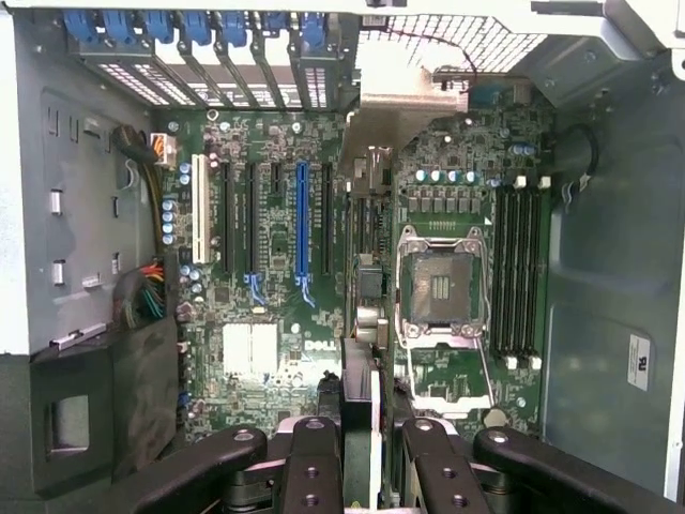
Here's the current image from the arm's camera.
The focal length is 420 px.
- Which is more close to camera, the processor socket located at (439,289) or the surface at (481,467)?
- The surface at (481,467).
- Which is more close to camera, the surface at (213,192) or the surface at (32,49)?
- The surface at (32,49).
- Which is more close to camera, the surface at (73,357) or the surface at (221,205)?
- The surface at (73,357).
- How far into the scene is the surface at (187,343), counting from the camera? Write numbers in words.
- Thirty-five centimetres.
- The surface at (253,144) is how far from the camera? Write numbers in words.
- Thirty-four centimetres.
